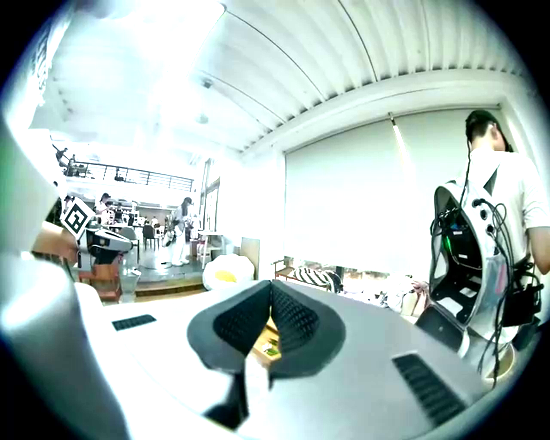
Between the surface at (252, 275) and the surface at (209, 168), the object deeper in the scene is the surface at (209, 168).
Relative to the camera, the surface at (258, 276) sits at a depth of 7.3 feet.
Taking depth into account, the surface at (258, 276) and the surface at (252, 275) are 0.6 feet apart.
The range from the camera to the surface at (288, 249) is 6.7 feet.
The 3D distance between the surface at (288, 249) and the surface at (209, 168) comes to 18.5 feet.
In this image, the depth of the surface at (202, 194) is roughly 18.9 feet.
